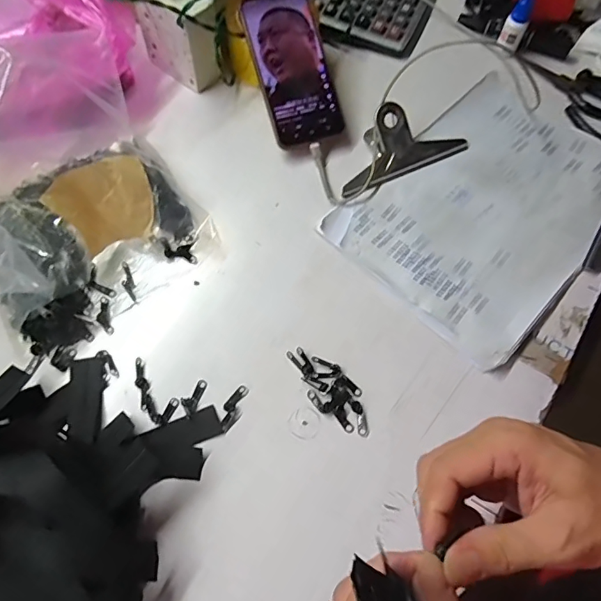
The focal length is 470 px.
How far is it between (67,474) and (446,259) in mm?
357

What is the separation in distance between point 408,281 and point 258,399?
174mm

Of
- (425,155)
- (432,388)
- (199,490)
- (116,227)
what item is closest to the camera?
(199,490)

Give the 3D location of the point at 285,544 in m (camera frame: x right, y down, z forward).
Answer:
(-0.011, 0.182, 0.351)

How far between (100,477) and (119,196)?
24.1 cm

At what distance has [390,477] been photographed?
369 mm

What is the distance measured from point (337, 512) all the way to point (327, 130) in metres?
0.37

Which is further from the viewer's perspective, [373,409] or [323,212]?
[323,212]

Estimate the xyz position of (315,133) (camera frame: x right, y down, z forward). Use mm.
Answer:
(16, -176, 506)

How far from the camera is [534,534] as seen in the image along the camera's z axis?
233 mm

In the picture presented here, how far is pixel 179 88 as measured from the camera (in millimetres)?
564

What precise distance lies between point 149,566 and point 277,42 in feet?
1.62

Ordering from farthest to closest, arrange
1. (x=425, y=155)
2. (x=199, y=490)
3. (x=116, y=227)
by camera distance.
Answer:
1. (x=425, y=155)
2. (x=116, y=227)
3. (x=199, y=490)

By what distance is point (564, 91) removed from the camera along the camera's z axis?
1.832 feet

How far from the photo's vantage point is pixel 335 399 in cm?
39.5

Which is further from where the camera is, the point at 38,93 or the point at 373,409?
the point at 38,93

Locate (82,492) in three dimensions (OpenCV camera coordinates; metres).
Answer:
(-0.141, 0.124, 0.303)

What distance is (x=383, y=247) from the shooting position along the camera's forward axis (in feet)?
1.50

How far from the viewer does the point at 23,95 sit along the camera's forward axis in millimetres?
472

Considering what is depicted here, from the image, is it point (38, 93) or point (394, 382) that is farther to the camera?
point (38, 93)

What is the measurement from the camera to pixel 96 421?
0.38 m

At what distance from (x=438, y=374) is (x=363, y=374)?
0.213 feet

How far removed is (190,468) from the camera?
367 millimetres
